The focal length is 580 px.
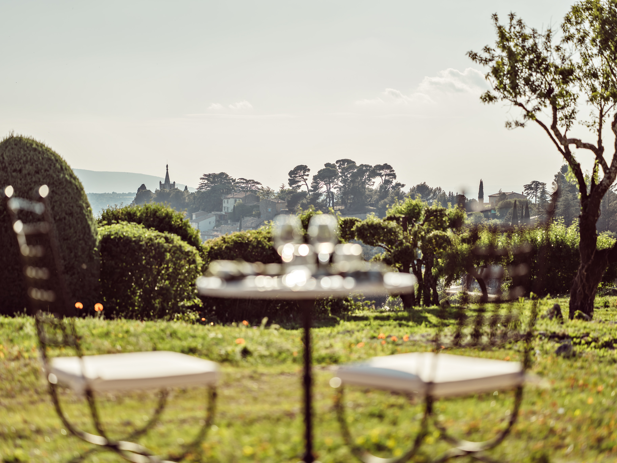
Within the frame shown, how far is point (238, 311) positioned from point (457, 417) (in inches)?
382

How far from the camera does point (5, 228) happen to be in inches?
422

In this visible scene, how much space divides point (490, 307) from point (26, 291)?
923cm

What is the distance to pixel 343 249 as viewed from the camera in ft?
11.6

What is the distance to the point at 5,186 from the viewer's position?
11.1m

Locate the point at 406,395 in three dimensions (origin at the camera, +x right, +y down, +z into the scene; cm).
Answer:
(90, 150, 529)

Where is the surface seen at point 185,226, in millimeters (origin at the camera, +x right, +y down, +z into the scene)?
(-3192, -133, 14824)

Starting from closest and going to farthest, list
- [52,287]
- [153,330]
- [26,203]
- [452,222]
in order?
[26,203]
[153,330]
[52,287]
[452,222]

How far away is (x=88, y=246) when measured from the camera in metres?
11.2

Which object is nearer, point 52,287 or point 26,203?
point 26,203

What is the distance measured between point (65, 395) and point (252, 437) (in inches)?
98.0

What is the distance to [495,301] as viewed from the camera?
381 cm

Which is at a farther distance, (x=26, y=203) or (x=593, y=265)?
(x=593, y=265)

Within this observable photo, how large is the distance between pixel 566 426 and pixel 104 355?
3674 millimetres

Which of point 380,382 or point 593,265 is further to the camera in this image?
point 593,265

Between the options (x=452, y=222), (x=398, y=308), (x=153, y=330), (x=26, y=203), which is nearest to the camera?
(x=26, y=203)

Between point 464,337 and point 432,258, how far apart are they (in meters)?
12.7

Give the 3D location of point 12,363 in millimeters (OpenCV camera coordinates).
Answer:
(-3445, 1530, 6620)

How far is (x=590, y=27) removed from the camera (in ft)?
41.2

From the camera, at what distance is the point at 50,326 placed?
5541 millimetres

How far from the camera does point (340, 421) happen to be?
4.22 meters

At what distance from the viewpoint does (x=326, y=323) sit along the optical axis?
1280cm

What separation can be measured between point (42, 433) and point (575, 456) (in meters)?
3.92
